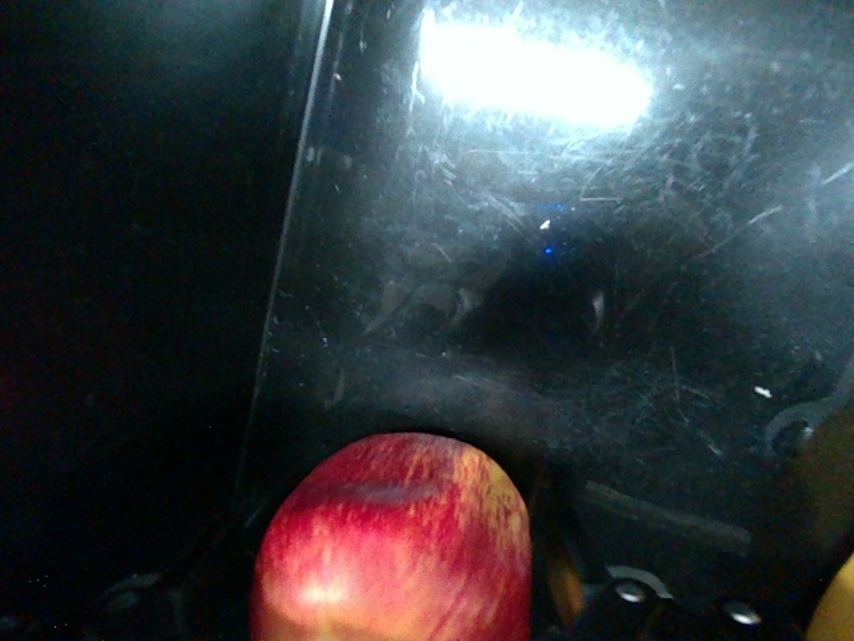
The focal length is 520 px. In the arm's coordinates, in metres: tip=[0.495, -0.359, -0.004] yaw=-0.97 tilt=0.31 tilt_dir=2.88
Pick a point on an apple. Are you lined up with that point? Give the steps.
Apple: at (398, 541)
Where the gripper would land: (401, 515)
Error right in the picture ≈ 0.016 m
Error up in the picture ≈ 0.036 m, after correcting for the viewing angle (in raw pixels, the point is below the landing spot)
Picture right, in the arm's axes = (cos(yaw), sin(yaw)) = (cos(-0.97), sin(-0.97)) = (0.565, -0.825)
Picture up, in the arm's axes = (-sin(yaw), cos(yaw)) = (0.825, 0.565)
Move = error right × picture right + error up × picture up = 0.016 × (0.565, -0.825) + 0.036 × (0.825, 0.565) = (0.039, 0.007) m
Goal = tip + move = (0.495, -0.359) + (0.039, 0.007) = (0.534, -0.352) m
Length of the move = √(0.039² + 0.007²) = 0.040 m
Lined up (within 0.02 m)? 0.040 ≥ 0.02, so no
